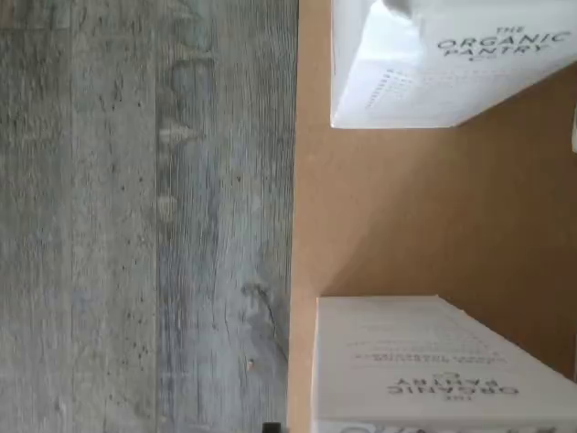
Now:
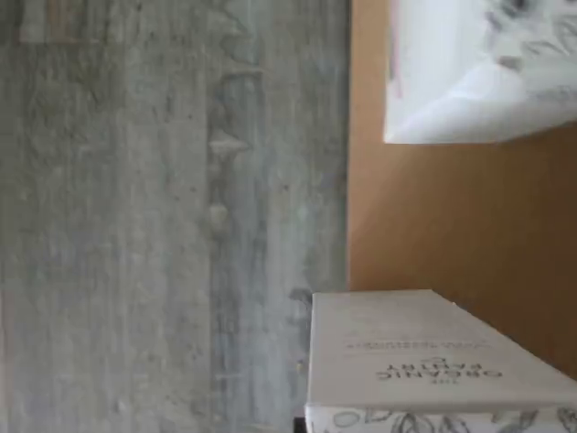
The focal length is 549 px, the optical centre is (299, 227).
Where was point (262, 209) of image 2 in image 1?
[213, 200]
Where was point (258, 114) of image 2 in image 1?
[209, 103]
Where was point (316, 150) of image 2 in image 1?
[270, 140]
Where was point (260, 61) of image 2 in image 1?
[212, 47]
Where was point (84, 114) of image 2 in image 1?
[28, 100]
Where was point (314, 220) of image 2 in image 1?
[266, 212]
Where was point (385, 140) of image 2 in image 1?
[331, 124]
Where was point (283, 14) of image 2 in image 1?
[236, 0]
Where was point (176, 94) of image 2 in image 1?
[124, 81]
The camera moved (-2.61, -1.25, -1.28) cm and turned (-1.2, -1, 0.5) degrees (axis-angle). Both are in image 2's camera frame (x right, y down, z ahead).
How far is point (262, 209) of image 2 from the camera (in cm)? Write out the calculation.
Same point in image 1: (213, 200)
Lens distortion: small
Corrected for the turn = (213, 200) rotated by (1.2, 1, -0.5) degrees = (222, 189)
Disparity in x = 222 − 262 = -40 px
Pixels from centre = 222 − 299 = -77 px
Depth = (focal length × move right − pixels from centre × move ahead) ÷ disparity = (549 × (-2.61) − (-77) × (-1.28)) ÷ (-40) = (-1432.89 − 98.56) ÷ (-40) = -1531.45 ÷ (-40) = 38.3 cm
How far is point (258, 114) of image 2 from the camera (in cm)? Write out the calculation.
Same point in image 1: (209, 103)
Lens distortion: small
Corrected for the turn = (209, 103) rotated by (1.2, 1, -0.5) degrees = (217, 92)
Disparity in x = 217 − 258 = -41 px
Pixels from centre = 217 − 299 = -82 px
Depth = (focal length × move right − pixels from centre × move ahead) ÷ disparity = (549 × (-2.61) − (-82) × (-1.28)) ÷ (-41) = (-1432.89 − 104.96) ÷ (-41) = -1537.85 ÷ (-41) = 37.5 cm
